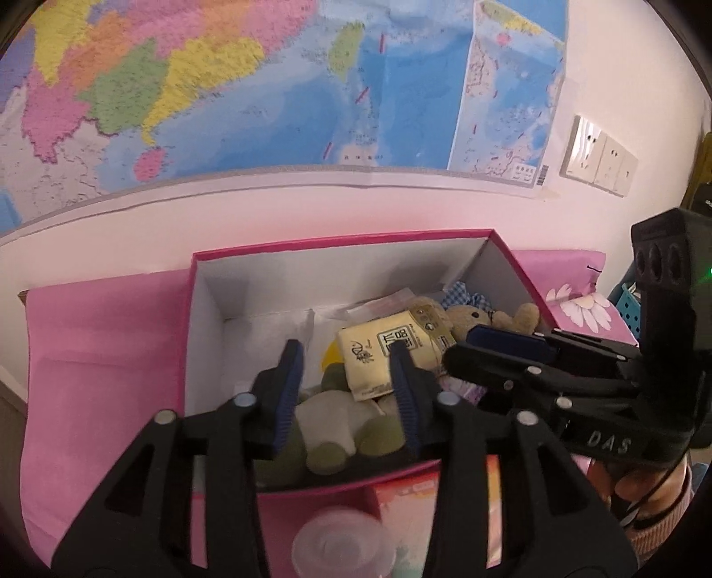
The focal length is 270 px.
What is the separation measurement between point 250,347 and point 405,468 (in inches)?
7.13

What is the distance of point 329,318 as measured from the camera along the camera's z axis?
0.266 m

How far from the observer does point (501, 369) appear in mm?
107

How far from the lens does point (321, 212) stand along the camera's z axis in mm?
248

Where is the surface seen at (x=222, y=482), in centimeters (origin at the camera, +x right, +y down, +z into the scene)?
(-2.8, 4.7, 4.6)

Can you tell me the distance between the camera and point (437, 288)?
297 millimetres

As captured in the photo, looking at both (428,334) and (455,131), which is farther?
(455,131)

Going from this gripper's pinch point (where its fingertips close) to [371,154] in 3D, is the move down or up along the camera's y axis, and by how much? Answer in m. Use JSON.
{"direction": "up", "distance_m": 0.140}

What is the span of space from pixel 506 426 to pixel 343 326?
0.198 m

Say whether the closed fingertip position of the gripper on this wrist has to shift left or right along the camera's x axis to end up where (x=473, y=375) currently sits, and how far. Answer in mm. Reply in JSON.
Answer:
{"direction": "right", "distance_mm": 62}

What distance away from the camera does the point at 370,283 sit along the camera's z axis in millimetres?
264

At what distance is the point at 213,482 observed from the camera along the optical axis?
45mm

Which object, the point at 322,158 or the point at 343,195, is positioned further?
the point at 343,195

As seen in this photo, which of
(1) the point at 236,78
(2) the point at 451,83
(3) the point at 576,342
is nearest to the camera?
(3) the point at 576,342

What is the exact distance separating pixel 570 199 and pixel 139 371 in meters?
0.580

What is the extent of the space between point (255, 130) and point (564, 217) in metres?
0.410

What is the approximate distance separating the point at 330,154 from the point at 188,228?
0.490 ft

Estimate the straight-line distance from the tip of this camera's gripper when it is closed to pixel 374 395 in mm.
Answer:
51

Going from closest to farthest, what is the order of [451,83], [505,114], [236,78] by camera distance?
[236,78]
[451,83]
[505,114]

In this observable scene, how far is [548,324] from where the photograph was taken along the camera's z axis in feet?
0.597

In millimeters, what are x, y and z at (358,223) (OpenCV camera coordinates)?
(13, -55, 263)

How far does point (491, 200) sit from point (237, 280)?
274mm

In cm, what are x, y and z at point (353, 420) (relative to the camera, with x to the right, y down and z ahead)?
(0.5, 8.1, 14.4)

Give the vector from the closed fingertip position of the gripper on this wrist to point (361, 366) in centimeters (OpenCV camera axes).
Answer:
(1.0, 2.0, 3.5)

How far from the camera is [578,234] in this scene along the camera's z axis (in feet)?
1.078

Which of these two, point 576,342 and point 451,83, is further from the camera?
point 451,83

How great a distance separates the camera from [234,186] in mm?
212
